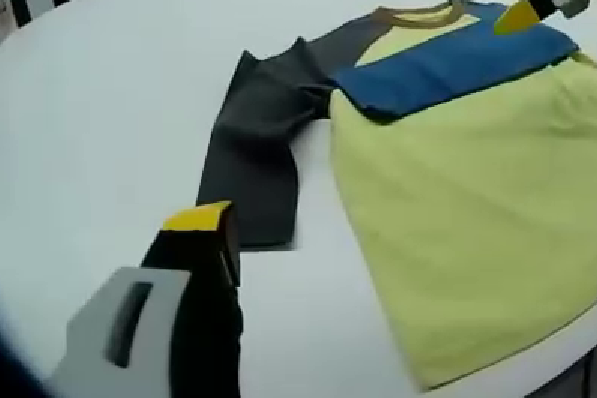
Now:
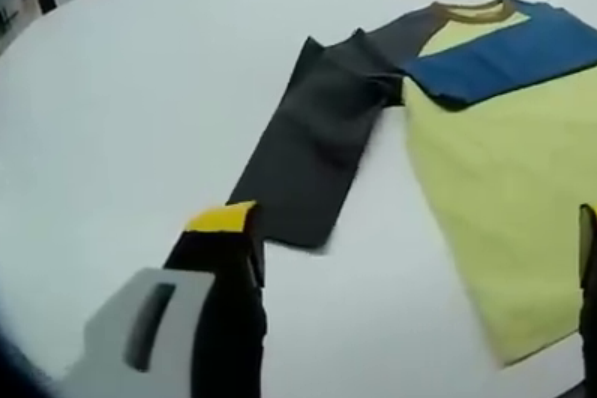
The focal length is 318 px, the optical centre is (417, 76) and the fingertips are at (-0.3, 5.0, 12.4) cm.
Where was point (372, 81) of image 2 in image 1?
[305, 93]
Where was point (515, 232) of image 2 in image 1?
[443, 250]
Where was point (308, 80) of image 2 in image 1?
[243, 93]
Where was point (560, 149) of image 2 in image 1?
[501, 159]
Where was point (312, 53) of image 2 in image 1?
[248, 66]
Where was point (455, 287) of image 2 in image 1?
[375, 310]
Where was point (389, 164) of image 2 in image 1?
[317, 180]
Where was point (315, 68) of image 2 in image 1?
[250, 81]
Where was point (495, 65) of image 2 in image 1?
[433, 73]
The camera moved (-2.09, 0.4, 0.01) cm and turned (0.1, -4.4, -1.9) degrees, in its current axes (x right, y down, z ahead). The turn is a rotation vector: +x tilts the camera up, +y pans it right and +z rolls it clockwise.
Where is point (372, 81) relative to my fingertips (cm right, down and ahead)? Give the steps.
In image 1: (305, 93)
Lens distortion: too large to triangulate
Estimated depth ≈ 31.5 cm
Right of the camera = (x - centre x) * depth / focal length = (372 - 417) * 31.5 / 318 = -4.5 cm
Down from the camera = (y - centre y) * depth / focal length = (81 - 76) * 31.5 / 318 = 0.5 cm
From the fingertips = (right, down, depth) - fingertips = (-4.5, 0.5, 31.5) - (-0.3, 5.0, 12.4) = (-4.2, -4.5, 19.1) cm
Is that point where the fingertips would close? no
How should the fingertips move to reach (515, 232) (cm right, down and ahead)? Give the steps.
In image 1: (443, 250)
Lens distortion: too large to triangulate
Estimated depth ≈ 19.6 cm
Right of the camera ≈ 6.9 cm
Down from the camera ≈ 10.9 cm
From the fingertips = (right, down, depth) - fingertips = (6.9, 10.9, 19.6) - (-0.3, 5.0, 12.4) = (7.2, 5.9, 7.2) cm
Is that point where the fingertips would close? no
